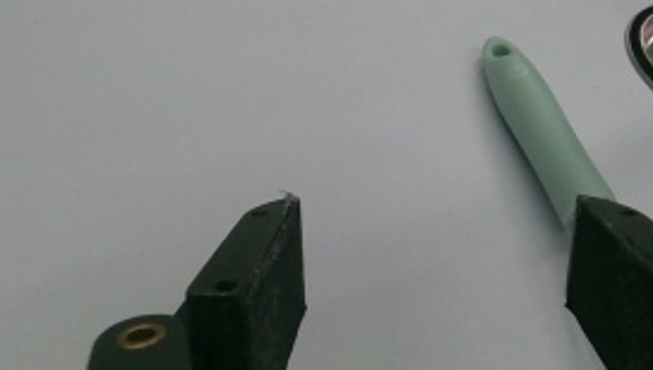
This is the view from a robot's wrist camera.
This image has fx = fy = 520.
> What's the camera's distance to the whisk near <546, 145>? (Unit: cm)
about 21.6cm
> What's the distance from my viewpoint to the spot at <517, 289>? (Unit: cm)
about 19.3cm
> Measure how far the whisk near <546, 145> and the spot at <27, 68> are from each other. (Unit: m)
about 0.243m
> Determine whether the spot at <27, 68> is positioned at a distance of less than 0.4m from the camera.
yes
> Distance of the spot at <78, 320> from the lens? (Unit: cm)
about 18.3cm
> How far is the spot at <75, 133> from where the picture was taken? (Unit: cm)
about 23.9cm
